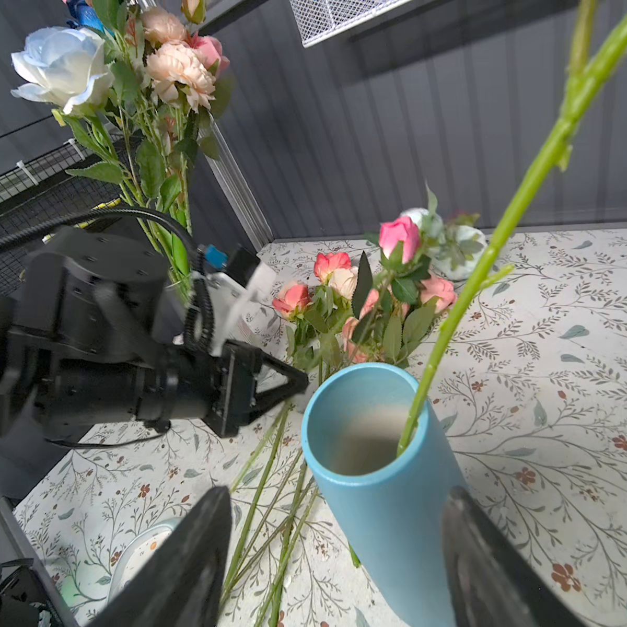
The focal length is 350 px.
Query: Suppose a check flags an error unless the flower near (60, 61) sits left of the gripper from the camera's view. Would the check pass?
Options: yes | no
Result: yes
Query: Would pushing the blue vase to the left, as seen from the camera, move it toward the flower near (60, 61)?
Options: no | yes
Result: yes
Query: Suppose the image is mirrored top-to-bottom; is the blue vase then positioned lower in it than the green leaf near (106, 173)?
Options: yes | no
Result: no
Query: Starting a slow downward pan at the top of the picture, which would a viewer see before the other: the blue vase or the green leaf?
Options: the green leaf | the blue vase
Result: the green leaf
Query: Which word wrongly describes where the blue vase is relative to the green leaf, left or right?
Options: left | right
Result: left
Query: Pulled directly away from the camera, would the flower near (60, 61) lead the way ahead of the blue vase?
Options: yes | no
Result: yes
